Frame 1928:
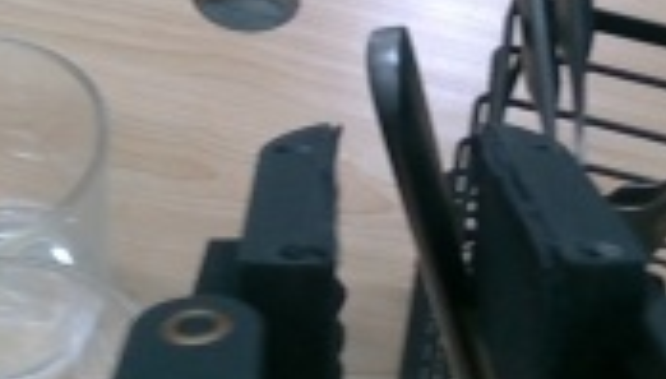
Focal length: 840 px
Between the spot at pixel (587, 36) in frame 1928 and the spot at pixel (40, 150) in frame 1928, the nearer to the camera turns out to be the spot at pixel (587, 36) in frame 1928.
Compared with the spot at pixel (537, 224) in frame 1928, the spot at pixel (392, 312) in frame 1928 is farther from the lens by 20.9 cm.
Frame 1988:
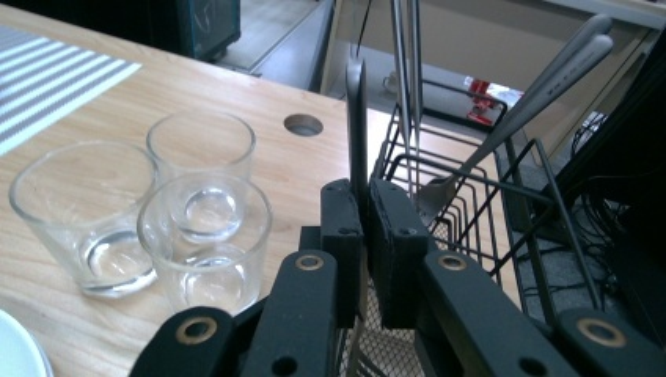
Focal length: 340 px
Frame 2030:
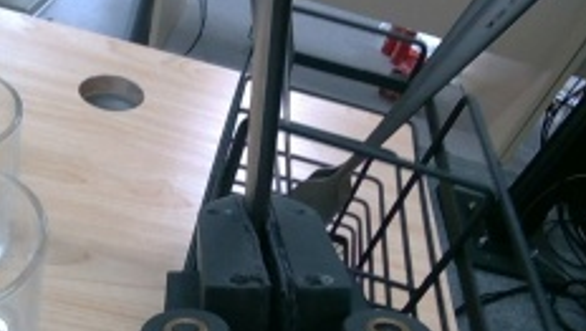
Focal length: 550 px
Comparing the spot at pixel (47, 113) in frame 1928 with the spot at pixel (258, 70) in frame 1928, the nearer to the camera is the spot at pixel (47, 113) in frame 1928.
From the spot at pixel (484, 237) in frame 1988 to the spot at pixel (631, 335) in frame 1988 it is 31.0 cm.
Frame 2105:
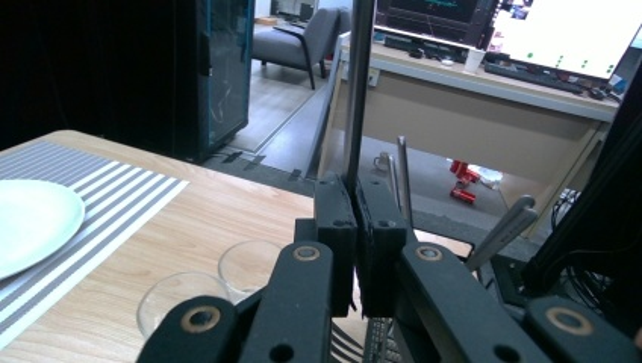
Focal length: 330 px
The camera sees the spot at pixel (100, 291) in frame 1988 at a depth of 22.9 cm.
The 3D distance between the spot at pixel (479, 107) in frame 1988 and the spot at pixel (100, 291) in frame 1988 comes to 216.9 cm.
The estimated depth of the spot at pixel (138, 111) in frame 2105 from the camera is 149.1 cm.
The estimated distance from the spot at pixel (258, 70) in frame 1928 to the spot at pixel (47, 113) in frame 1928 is 12.6 cm.
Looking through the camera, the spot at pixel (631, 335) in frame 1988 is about 5.2 cm away.
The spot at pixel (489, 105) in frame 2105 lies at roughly 149.9 cm from the camera.
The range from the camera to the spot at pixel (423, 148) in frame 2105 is 168.2 cm.
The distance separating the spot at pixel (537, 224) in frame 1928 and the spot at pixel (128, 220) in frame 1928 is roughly 23.7 cm.
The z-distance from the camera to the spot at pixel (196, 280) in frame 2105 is 30.5 cm.
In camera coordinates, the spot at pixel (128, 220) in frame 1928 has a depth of 29.7 cm.
